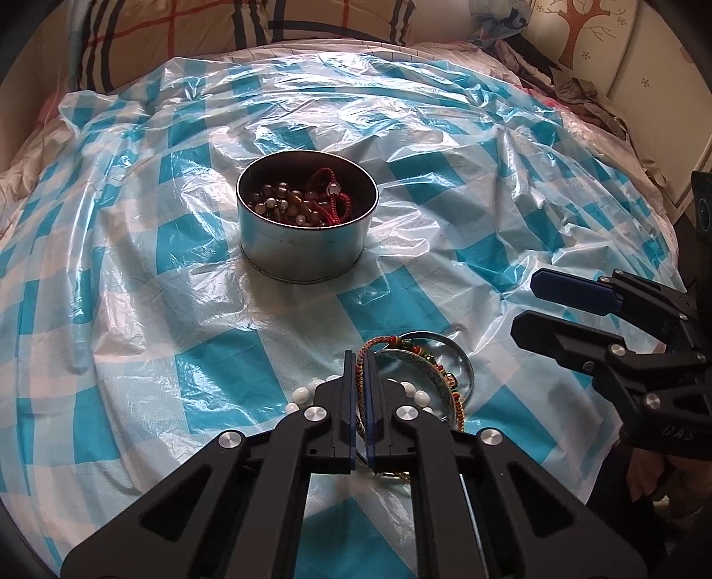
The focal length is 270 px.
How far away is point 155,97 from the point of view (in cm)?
35.3

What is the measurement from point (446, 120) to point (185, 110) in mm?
418

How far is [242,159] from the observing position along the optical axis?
231mm

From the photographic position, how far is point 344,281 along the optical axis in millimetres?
184

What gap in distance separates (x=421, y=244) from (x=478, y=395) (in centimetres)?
11.9

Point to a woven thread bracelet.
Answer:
(387, 342)

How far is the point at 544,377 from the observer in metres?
0.139

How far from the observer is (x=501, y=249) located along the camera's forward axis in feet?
0.713

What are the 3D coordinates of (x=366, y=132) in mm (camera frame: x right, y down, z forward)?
(14, -175, 270)

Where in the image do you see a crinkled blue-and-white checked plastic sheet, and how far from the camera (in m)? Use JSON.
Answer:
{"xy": [147, 276], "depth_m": 0.149}

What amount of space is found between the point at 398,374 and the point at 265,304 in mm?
89

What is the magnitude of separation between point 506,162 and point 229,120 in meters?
0.348

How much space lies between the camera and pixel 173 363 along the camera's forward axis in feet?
0.424

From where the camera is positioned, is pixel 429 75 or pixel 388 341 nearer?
pixel 388 341

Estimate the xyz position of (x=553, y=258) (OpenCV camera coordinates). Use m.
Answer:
(0.215, -0.034, 0.236)

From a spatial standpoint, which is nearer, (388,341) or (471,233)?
(388,341)

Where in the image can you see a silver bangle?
[463, 361]

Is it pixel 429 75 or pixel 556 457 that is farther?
pixel 429 75

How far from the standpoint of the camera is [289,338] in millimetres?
152

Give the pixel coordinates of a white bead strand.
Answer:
(303, 394)

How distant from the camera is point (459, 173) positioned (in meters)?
0.238
